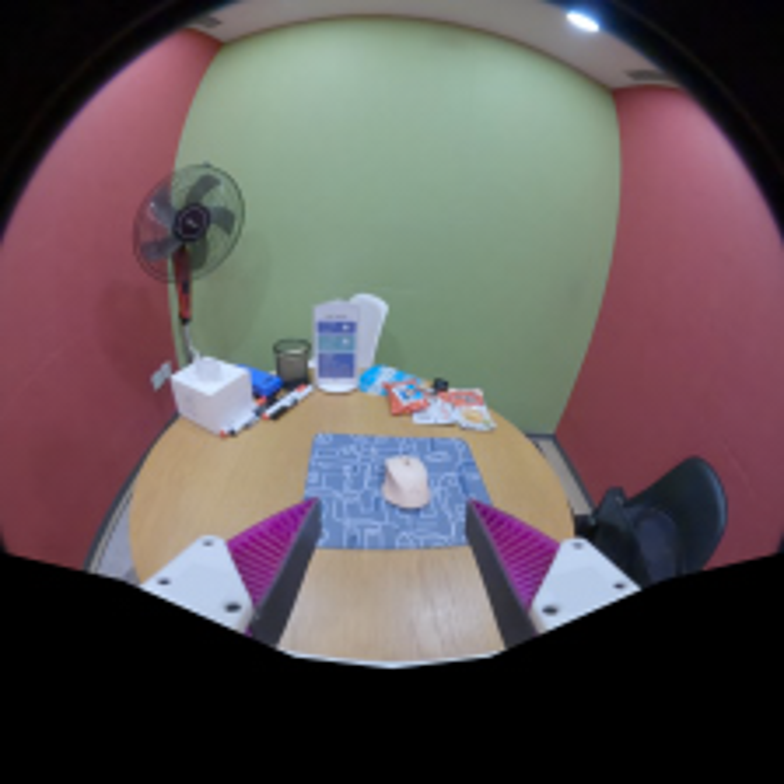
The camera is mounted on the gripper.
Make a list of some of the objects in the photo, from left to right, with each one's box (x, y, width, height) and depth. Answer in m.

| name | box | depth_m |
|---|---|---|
| black electric fan | [133, 164, 112, 196] | 0.719 |
| white tissue box | [172, 357, 84, 77] | 0.481 |
| blue box | [238, 364, 46, 35] | 0.640 |
| blue patterned mouse pad | [304, 434, 186, 116] | 0.500 |
| white sign stand | [315, 301, 45, 91] | 0.655 |
| blue snack packet | [360, 364, 64, 32] | 0.787 |
| beige computer mouse | [382, 455, 48, 53] | 0.444 |
| red snack packet | [385, 382, 45, 34] | 0.684 |
| red snack packet | [438, 388, 48, 18] | 0.751 |

